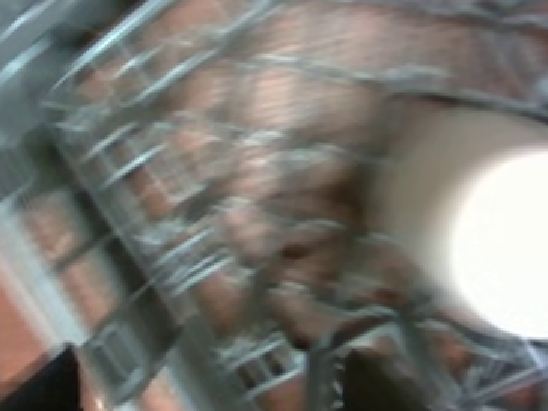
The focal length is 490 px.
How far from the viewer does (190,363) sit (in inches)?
10.62

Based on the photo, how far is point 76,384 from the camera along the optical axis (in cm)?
8.8

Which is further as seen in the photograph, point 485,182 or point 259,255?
point 259,255

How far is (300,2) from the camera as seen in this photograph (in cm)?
25.0

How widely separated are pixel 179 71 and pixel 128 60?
1.20 inches

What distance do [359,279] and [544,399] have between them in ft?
0.360

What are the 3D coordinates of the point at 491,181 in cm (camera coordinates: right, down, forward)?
(6.0, -0.7, 14.4)

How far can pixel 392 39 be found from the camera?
0.817ft

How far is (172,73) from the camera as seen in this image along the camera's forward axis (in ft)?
0.867

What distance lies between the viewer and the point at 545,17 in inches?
9.31

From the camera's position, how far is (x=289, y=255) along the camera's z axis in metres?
0.275

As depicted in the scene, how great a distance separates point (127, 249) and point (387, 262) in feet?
0.485

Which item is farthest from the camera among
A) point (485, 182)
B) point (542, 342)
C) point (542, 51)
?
point (542, 342)

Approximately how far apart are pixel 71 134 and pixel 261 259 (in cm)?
13.4

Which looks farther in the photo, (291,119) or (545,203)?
(291,119)

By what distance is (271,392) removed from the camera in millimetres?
284

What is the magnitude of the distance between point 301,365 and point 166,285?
8.9 cm

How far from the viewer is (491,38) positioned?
0.243m

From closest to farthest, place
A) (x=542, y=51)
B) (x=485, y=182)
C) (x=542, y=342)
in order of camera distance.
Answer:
(x=485, y=182) < (x=542, y=51) < (x=542, y=342)

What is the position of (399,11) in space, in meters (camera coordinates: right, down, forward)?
(0.061, -0.095, 0.246)

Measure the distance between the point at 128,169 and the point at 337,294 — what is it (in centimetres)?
13.8

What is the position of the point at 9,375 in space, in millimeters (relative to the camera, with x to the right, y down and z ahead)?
(-181, 117, 315)

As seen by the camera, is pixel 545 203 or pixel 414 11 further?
pixel 414 11
